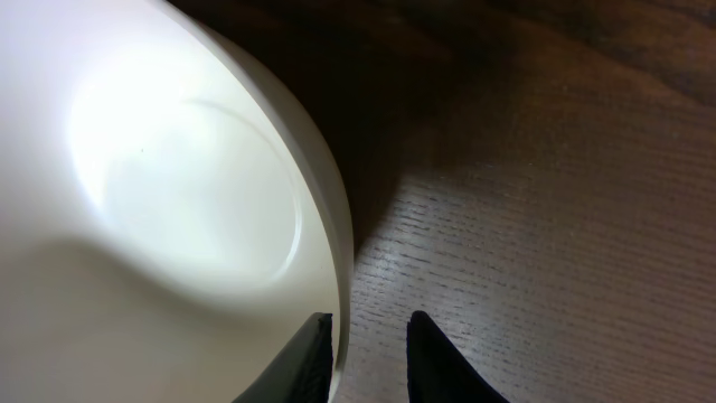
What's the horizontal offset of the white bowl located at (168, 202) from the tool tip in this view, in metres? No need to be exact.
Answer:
left 0.09
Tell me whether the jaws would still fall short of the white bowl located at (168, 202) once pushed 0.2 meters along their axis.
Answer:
No
